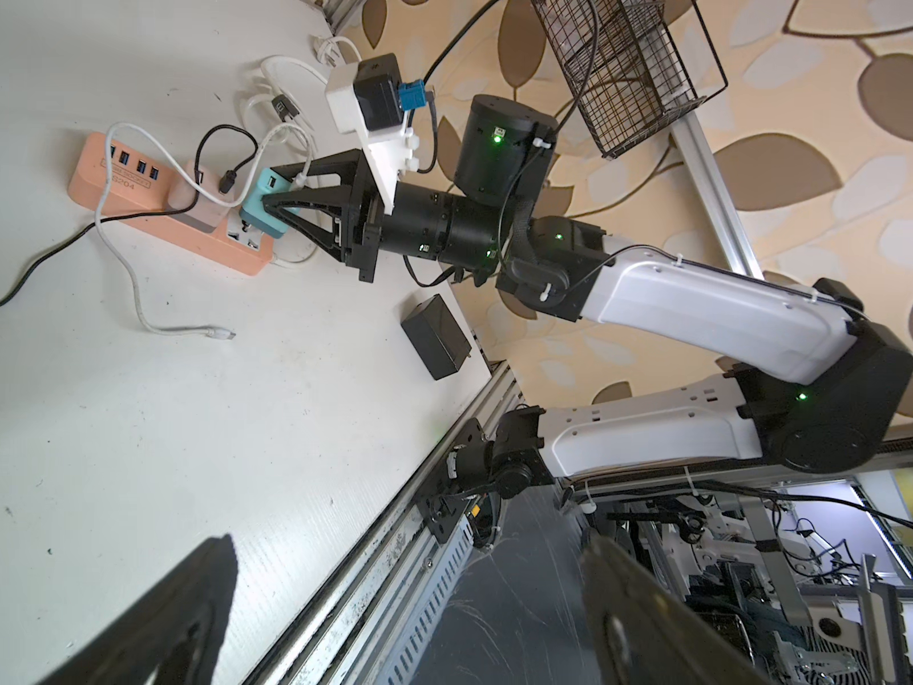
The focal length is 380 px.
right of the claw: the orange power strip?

no

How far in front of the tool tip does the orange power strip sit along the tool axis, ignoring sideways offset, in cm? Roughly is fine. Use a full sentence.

The along-axis distance from the fingertips to the orange power strip works out to 28 cm.

